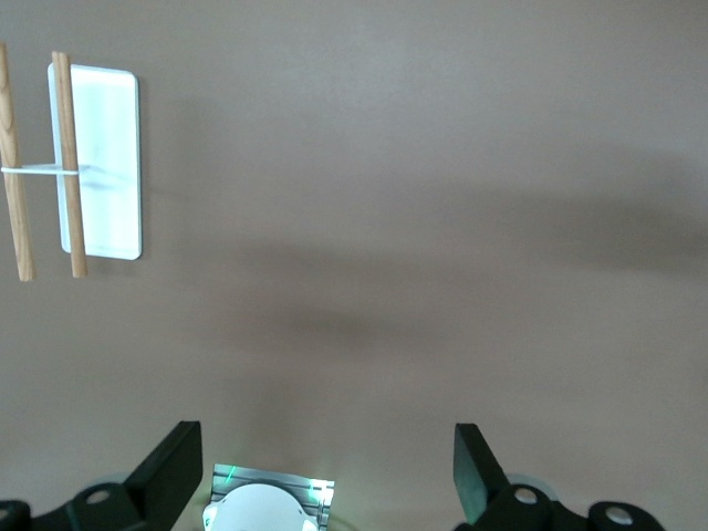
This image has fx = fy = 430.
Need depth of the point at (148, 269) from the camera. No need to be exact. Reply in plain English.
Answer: Seen from the camera, the point at (148, 269) lies at a depth of 0.59 meters.
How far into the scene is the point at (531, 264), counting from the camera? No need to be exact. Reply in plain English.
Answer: The distance between the lens and the point at (531, 264) is 0.58 meters.
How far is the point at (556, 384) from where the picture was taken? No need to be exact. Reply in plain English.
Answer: The distance between the camera and the point at (556, 384) comes out to 0.64 meters.
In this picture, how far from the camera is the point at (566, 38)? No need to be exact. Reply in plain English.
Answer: The point at (566, 38) appears at a camera distance of 0.51 meters.
